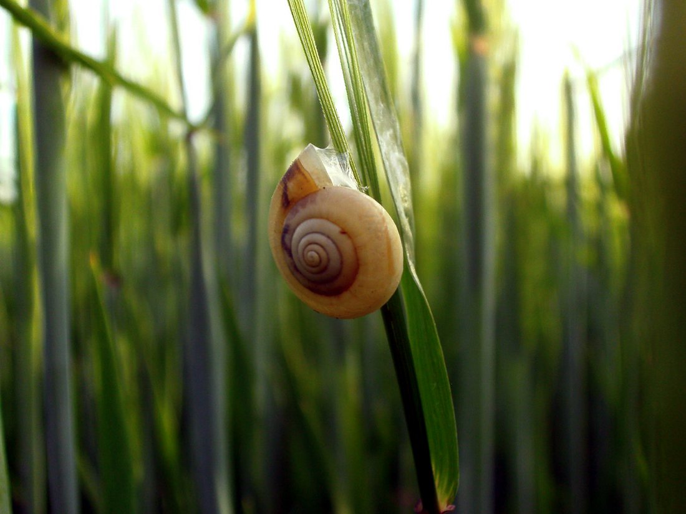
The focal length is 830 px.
Query: What's the grasp width for the snail shell at (332, 239)? Use centimetres. Answer in JSON.
Result: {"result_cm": 1.5}
Query: Range to the snail shell at (332, 239)? Use centimetres. Answer in JSON.
Result: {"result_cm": 7.3}
